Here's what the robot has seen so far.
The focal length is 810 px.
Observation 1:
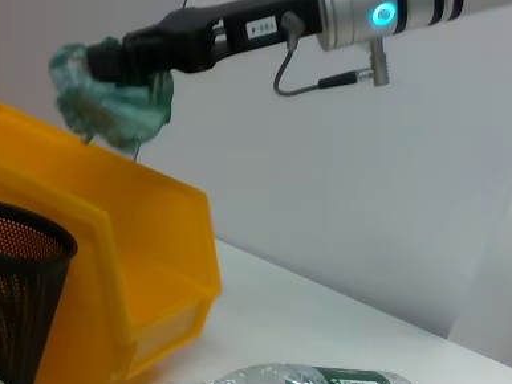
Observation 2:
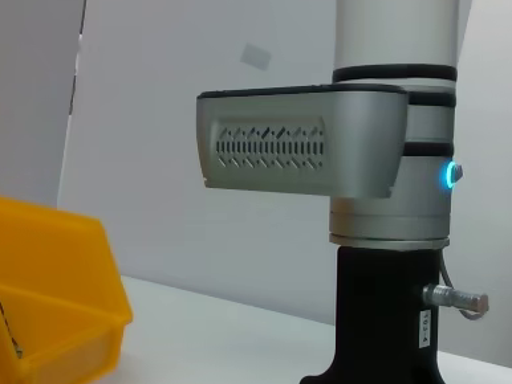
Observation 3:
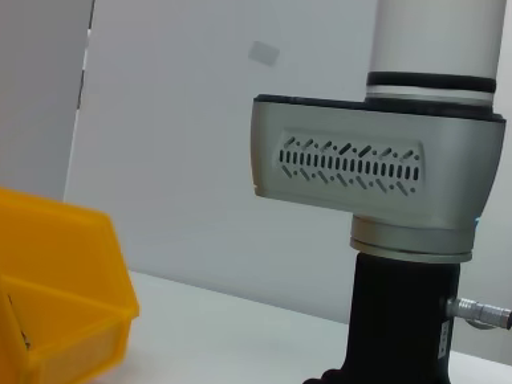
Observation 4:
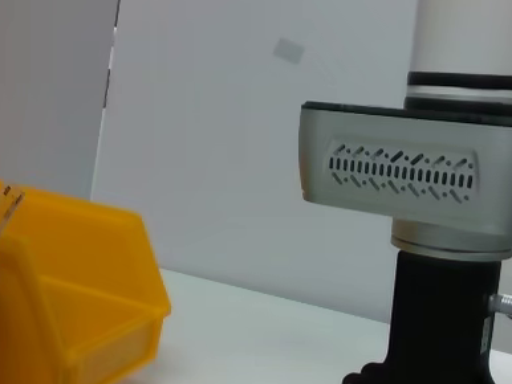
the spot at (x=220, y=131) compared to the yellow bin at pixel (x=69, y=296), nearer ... yellow bin at pixel (x=69, y=296)
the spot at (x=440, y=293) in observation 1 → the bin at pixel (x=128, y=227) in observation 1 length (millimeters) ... 415
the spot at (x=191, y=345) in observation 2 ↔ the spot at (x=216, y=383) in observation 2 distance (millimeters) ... 83
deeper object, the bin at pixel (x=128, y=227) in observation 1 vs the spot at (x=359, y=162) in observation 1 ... spot at (x=359, y=162) in observation 1
